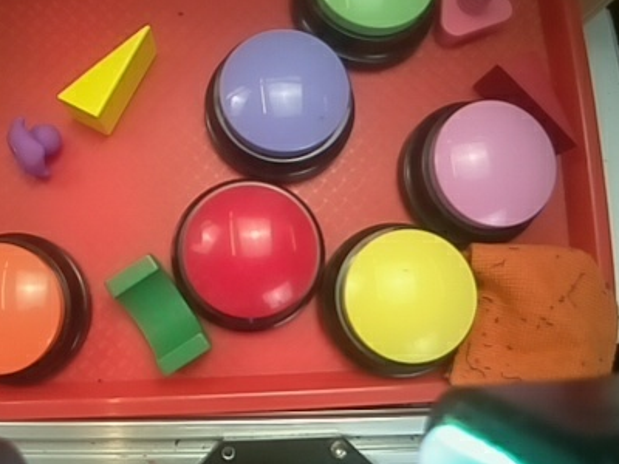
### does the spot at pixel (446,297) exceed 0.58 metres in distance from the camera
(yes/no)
no

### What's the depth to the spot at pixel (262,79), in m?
Roughly 0.300 metres from the viewpoint.

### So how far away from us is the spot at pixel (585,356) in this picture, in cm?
Estimated at 31.8 centimetres.

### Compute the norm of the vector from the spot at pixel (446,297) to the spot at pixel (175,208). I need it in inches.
Estimated: 6.7 inches.

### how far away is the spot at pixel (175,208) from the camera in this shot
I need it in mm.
Its depth is about 315 millimetres.

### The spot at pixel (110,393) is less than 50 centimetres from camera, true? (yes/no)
yes

